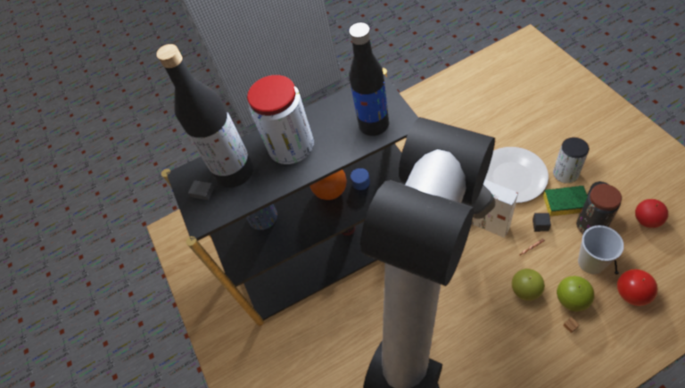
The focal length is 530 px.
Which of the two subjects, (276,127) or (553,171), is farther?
(553,171)

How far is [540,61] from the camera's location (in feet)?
5.32

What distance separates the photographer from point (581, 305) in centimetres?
115.4

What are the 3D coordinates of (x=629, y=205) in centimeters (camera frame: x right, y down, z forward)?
(72.8, 2.9, 132.2)

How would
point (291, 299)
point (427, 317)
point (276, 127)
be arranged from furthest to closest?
point (291, 299) > point (276, 127) > point (427, 317)

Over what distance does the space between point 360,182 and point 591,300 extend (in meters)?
0.57

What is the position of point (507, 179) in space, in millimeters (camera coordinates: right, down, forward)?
(444, -39, 1411)

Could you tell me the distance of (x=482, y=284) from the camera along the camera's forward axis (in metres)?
1.27

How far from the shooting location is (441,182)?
72.6 cm

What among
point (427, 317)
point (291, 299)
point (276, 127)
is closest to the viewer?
point (427, 317)

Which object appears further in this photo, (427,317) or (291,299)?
(291,299)

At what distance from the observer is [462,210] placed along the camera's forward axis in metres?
0.66

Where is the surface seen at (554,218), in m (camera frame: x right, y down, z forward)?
(0.542, 0.062, 1.335)

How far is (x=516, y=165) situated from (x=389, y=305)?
2.598ft

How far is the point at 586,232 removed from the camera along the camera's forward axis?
1190 mm

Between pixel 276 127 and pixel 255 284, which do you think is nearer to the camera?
pixel 276 127

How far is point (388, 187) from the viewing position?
697 millimetres

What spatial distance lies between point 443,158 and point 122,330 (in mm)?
2077

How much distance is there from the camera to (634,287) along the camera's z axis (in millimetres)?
1143

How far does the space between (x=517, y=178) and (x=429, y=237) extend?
84.6 cm

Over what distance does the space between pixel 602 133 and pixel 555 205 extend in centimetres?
30.3

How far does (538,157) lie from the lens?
1.41m

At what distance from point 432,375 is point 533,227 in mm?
547
